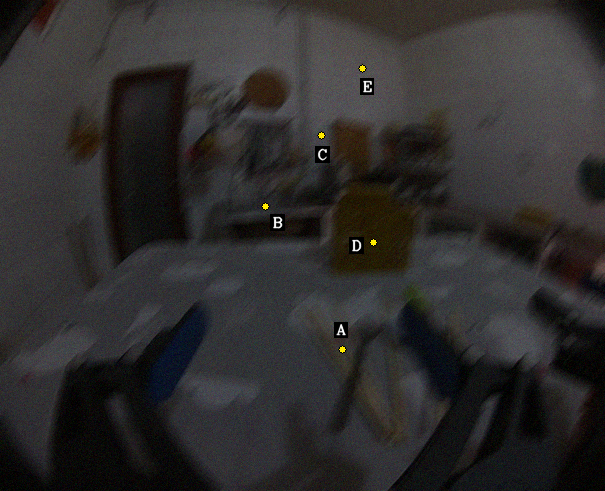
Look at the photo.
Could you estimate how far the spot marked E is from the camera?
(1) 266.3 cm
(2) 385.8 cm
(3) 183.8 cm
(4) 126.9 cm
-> (3)
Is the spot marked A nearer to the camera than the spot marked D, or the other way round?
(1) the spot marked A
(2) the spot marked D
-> (1)
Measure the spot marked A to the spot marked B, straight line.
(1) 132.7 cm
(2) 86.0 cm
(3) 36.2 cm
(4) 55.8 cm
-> (1)
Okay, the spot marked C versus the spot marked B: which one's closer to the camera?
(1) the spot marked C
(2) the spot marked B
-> (2)
